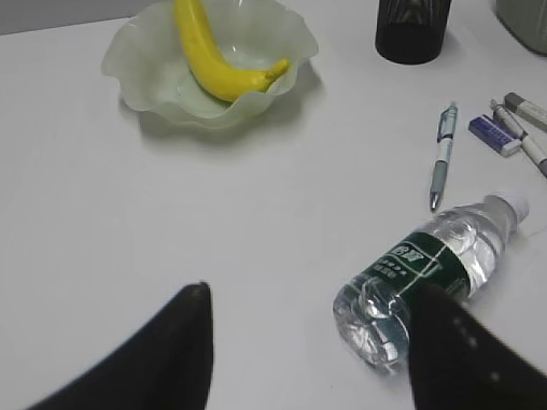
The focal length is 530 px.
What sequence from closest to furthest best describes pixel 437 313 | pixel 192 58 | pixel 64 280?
pixel 437 313
pixel 64 280
pixel 192 58

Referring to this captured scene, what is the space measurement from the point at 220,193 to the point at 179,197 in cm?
3.6

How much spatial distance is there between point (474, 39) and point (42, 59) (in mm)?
507

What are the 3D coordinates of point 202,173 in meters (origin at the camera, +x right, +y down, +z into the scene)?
(-0.065, -0.029, 0.492)

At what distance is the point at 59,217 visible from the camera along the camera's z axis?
0.466 metres

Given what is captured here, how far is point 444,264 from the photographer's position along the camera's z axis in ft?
1.151

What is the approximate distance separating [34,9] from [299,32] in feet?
1.085

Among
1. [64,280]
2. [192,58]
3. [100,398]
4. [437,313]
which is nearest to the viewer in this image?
[100,398]

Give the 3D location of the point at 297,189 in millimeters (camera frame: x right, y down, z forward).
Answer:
(22, -14, 473)

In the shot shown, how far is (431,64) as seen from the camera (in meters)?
0.586

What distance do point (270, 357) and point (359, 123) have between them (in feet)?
0.846

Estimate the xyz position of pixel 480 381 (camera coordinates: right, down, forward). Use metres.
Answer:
(0.031, 0.026, 0.079)

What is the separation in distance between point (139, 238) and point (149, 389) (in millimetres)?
379

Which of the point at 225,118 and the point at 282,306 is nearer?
the point at 282,306

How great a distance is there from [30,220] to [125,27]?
22.8 cm

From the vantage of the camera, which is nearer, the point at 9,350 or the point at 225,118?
the point at 9,350

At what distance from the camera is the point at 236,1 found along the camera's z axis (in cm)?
59.9

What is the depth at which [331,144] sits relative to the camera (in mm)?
508

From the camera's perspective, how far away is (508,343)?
0.370m

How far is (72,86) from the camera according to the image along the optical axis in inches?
23.15

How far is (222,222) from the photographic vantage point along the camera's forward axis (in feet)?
1.486

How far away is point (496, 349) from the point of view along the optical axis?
0.290 feet
